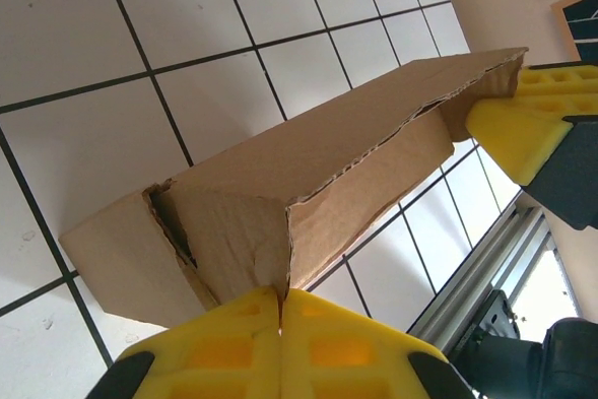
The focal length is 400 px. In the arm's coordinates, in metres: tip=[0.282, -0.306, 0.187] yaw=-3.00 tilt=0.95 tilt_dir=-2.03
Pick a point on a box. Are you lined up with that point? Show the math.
Box: at (267, 211)
Where the gripper would land if lowered vertically: (178, 299)
Error right in the image ≈ -0.012 m, after correcting for the viewing angle (in raw pixels, the point is right of the landing spot)
Error up in the image ≈ 0.020 m
Image right, in the arm's axes = (cos(yaw), sin(yaw)) = (cos(-3.00), sin(-3.00)) = (-0.990, -0.141)
Image up, in the arm's axes = (-sin(yaw), cos(yaw)) = (0.141, -0.990)
Move = error right · image right + error up · image up = -0.012 · (-0.990, -0.141) + 0.020 · (0.141, -0.990) = (0.015, -0.018) m
Goal = tip + move = (0.282, -0.306) + (0.015, -0.018) = (0.297, -0.324) m
Distance to move = √(0.015² + (-0.018)²) = 0.023 m
Lined up (within 0.02 m)? 0.023 ≥ 0.02, so no
